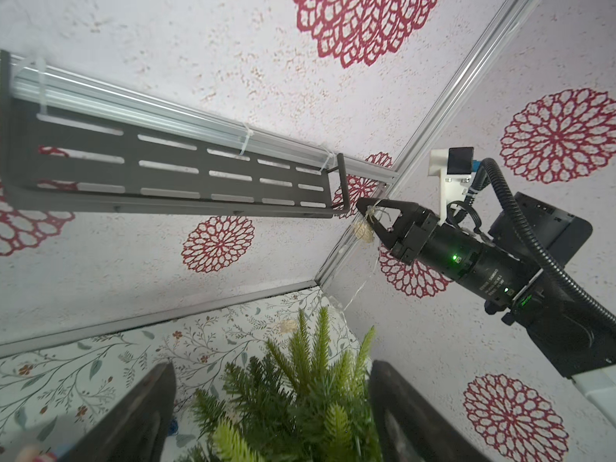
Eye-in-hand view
How far off is the spot at pixel [13, 273] from whoever took this picture?
around 33.7 cm
Say the depth of the spot at pixel [223, 165].
around 35.8 cm
How far into the scene is the spot at pixel [344, 236], counting from the camera?
around 86.8 cm
